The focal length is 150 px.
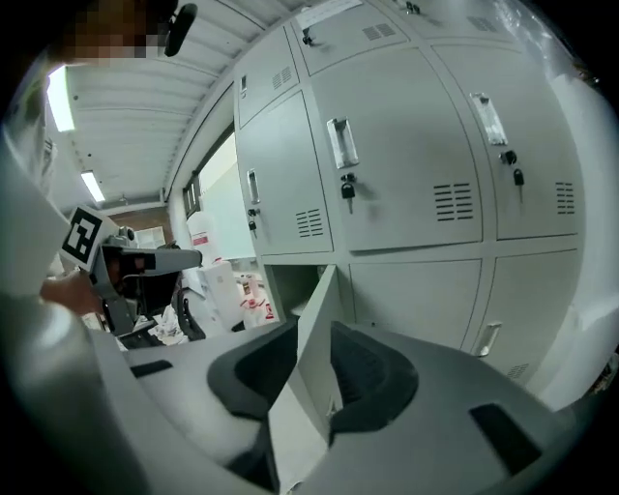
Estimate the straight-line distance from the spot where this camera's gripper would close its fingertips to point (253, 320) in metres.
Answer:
1.179

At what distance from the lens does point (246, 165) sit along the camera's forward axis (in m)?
0.413

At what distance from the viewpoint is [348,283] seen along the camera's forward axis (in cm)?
32.5

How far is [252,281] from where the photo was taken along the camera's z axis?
1.522 meters

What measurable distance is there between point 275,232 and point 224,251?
89.86 inches

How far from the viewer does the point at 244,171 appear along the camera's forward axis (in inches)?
16.68

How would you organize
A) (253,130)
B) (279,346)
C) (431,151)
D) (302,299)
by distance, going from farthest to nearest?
(302,299) > (253,130) > (431,151) > (279,346)

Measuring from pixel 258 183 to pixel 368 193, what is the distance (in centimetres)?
31.2

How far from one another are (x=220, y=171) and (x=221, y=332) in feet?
7.455

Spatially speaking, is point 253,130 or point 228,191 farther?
point 228,191

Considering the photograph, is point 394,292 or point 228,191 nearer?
point 394,292

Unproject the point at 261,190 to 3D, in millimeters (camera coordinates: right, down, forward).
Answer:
(-144, -171, 400)

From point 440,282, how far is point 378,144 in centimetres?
28.1

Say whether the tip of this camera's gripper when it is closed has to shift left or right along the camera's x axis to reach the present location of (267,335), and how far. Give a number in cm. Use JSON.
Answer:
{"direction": "left", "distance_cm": 1.8}

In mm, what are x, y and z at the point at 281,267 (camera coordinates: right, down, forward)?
(-108, 68, 540)

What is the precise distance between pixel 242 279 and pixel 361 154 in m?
1.765

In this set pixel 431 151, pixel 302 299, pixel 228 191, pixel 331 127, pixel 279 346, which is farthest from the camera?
pixel 228 191

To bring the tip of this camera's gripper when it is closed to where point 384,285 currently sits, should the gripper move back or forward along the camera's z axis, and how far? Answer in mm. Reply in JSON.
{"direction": "forward", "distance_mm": 174}

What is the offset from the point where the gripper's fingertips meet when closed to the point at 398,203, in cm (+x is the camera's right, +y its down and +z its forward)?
(16.3, -13.4, 12.4)

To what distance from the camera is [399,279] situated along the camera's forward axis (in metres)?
0.261

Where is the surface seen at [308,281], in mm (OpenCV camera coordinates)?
(-12, 152, 671)

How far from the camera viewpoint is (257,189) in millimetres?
406

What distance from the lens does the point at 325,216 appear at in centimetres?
31.5

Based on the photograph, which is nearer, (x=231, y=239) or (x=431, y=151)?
(x=431, y=151)

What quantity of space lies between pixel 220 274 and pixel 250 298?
1.557ft

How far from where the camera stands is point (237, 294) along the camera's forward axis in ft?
4.581

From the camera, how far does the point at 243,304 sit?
120.0 centimetres
